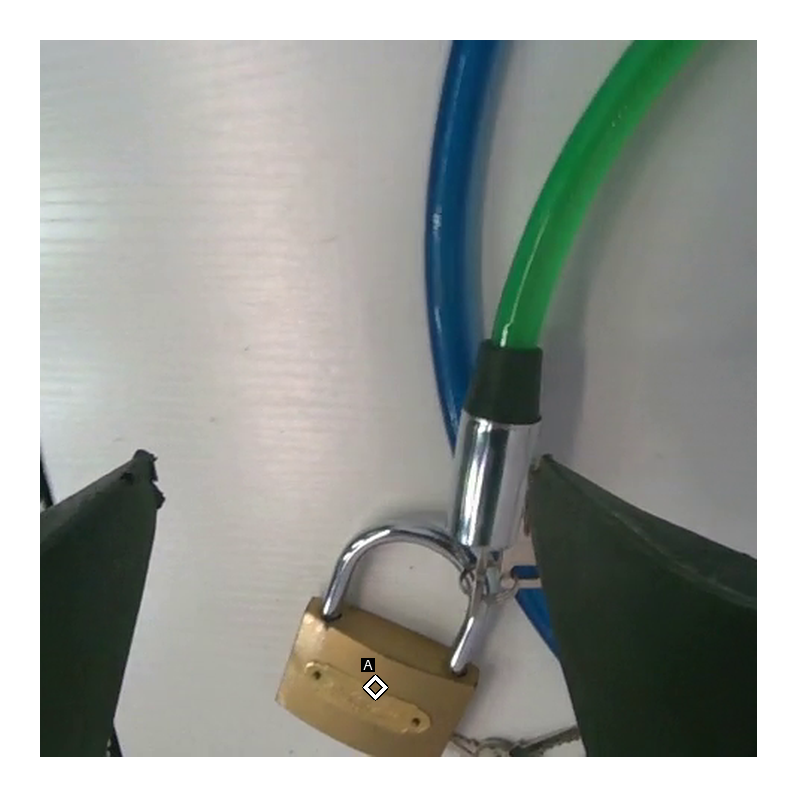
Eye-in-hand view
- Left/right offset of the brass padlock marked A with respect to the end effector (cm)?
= right by 1.0
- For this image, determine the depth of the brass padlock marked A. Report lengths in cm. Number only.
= 23.6
